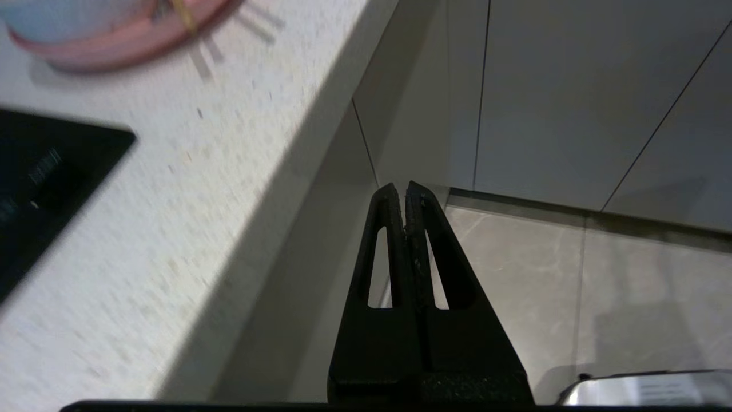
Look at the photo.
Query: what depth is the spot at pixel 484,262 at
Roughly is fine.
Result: The spot at pixel 484,262 has a depth from the camera of 41 inches.
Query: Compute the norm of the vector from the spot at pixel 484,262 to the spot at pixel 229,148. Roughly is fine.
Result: The spot at pixel 229,148 lies at a distance from the spot at pixel 484,262 of about 38 inches.
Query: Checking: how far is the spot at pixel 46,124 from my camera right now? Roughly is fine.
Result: The spot at pixel 46,124 lies at roughly 9 inches from the camera.
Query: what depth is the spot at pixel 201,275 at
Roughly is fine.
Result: The distance from the camera to the spot at pixel 201,275 is 7 inches.
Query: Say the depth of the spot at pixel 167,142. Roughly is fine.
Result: The camera is separated from the spot at pixel 167,142 by 8 inches.
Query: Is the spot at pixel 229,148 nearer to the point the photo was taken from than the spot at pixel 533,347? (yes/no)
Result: Yes
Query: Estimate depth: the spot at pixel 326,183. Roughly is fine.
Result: The depth at the spot at pixel 326,183 is 12 inches.
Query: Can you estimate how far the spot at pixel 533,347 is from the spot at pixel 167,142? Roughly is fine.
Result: The spot at pixel 533,347 lies at a distance from the spot at pixel 167,142 of about 38 inches.
